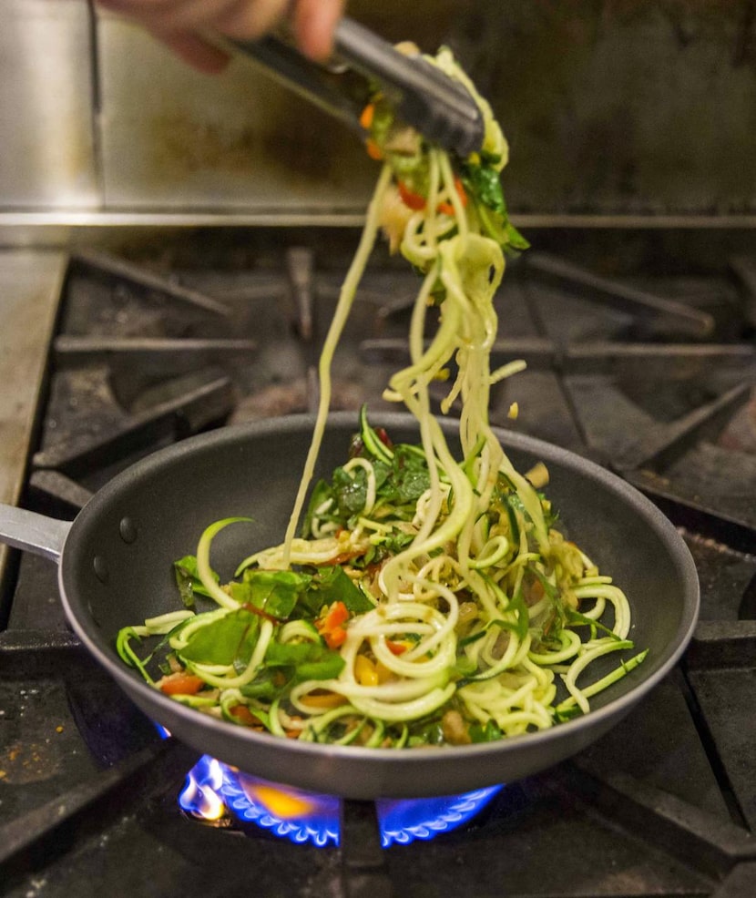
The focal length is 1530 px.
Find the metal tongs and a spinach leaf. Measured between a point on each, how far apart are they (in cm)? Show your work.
Metal tongs: pixel (383, 71), depth ≈ 59.1 cm
Spinach leaf: pixel (223, 639), depth ≈ 68.1 cm
Offset in the image plane ≈ 24.1 cm
Depth offset = 68.1 − 59.1 = 9.0 cm
Distance = √(offset in the image plane² + depth offset²) = √(24.1² + 9.0²) = 25.7 cm
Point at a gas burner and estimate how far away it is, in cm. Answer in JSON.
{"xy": [318, 810], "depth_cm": 65.2}
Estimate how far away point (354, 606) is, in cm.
71.2
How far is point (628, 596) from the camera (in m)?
0.747
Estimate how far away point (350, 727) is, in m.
0.657
